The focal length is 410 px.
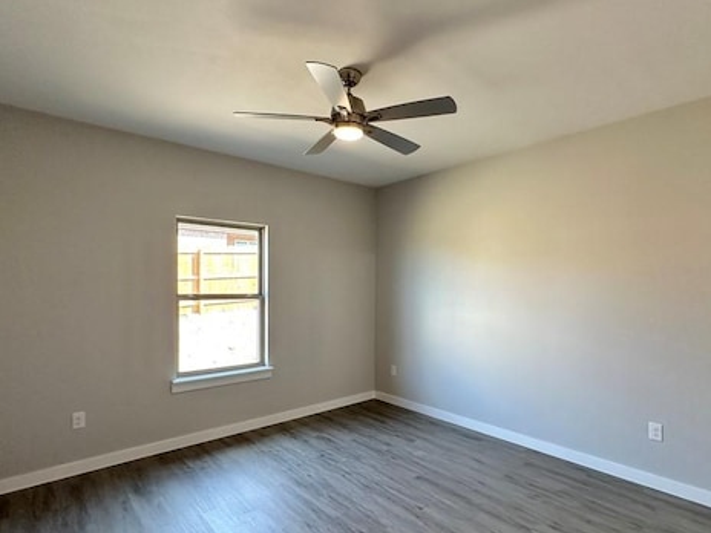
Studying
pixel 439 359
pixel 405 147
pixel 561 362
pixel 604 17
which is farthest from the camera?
pixel 439 359

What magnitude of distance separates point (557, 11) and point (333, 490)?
3.01 metres

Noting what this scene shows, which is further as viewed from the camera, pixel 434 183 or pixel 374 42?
pixel 434 183

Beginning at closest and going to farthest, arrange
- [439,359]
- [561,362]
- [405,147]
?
[405,147]
[561,362]
[439,359]

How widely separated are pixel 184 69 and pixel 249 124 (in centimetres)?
78

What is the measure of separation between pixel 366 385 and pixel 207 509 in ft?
8.61

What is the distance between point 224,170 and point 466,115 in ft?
7.38

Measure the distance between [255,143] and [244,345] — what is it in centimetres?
194

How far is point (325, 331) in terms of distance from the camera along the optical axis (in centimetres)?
461

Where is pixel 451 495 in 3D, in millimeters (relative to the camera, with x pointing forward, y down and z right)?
(2629, 1554, 653)

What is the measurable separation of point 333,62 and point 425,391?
132 inches

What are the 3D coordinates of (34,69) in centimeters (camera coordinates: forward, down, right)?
(249, -110, -179)

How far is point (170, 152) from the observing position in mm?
3663

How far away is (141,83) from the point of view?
261 cm

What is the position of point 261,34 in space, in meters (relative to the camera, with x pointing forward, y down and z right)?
(2.09, -1.12, -0.45)

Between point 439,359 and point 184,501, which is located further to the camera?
point 439,359

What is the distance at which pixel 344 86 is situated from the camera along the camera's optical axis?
2.08 metres

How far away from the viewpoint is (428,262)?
440 centimetres

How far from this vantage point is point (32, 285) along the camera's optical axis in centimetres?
301

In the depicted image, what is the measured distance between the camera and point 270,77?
2.49 metres

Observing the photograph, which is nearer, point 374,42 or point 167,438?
point 374,42

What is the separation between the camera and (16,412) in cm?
290

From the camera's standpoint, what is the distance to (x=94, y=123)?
10.8 ft
